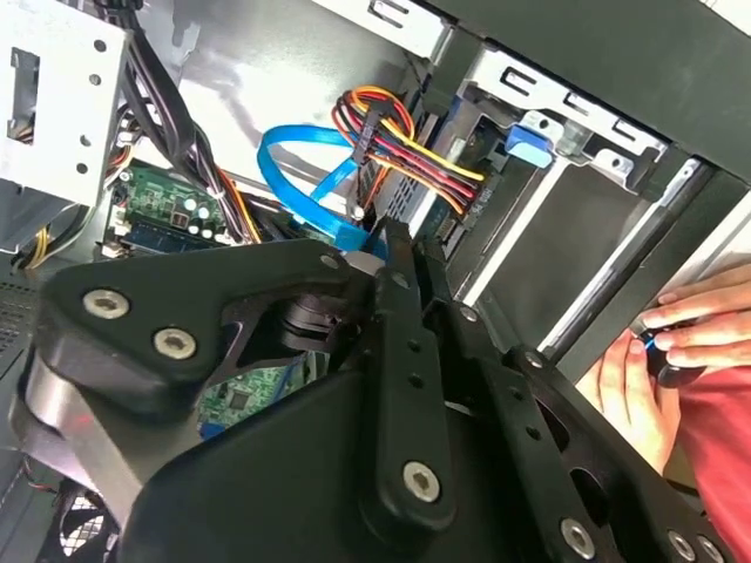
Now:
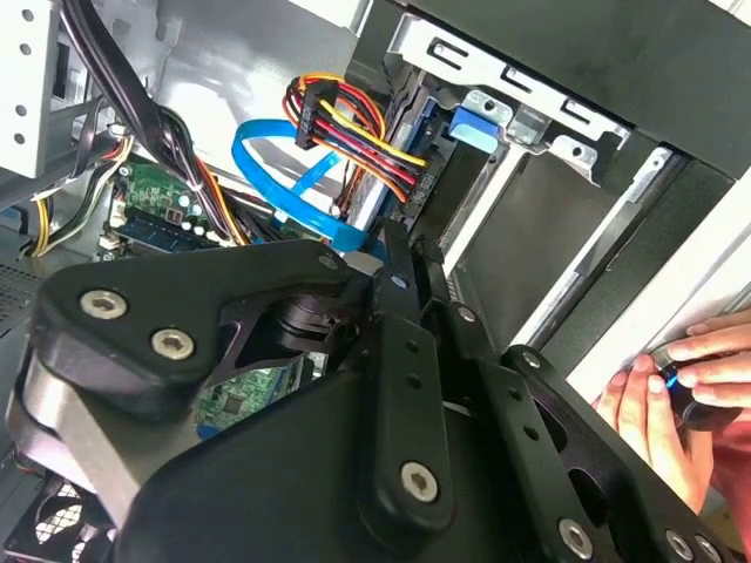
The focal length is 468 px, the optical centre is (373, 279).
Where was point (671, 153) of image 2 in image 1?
[700, 163]
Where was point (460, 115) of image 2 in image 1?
[517, 133]
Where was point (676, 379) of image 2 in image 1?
[652, 343]
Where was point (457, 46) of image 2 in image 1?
[527, 74]
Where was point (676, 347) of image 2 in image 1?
[650, 316]
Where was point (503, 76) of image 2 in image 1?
[565, 101]
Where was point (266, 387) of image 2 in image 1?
[273, 381]
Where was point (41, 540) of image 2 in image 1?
[67, 554]
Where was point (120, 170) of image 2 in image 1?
[121, 176]
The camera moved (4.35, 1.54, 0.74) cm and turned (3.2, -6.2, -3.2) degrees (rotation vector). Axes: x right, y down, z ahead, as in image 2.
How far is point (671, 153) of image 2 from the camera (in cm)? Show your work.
Match in image 1: (700, 163)
Lens distortion: small
Corrected for the turn = (700, 163) rotated by (-3.2, 6.2, 3.2) degrees = (783, 203)
Shift in x = 783 - 671 = 112 px
Pixels from centre = 783 - 373 = 410 px
Depth = (focal length × move right - pixels from centre × move ahead) / shift = (468 × 4.35 - 410 × 0.74) / 112 = (2035.8 - 303.4) / 112 = 1732.4 / 112 = 15.5 cm
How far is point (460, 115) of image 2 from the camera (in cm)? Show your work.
Match in image 1: (517, 133)
Lens distortion: small
Corrected for the turn = (517, 133) rotated by (-3.2, 6.2, 3.2) degrees = (579, 166)
Shift in x = 579 - 460 = 119 px
Pixels from centre = 579 - 373 = 206 px
Depth = (focal length × move right - pixels from centre × move ahead) / shift = (468 × 4.35 - 206 × 0.74) / 119 = (2035.8 - 152.44) / 119 = 1883.36 / 119 = 15.8 cm
